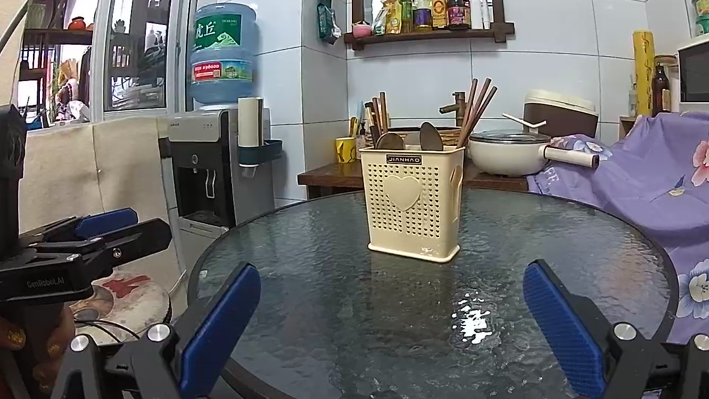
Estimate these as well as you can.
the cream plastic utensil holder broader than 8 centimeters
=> Yes
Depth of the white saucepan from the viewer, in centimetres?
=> 95.7 centimeters
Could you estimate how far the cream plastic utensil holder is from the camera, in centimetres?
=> 44.6 centimeters
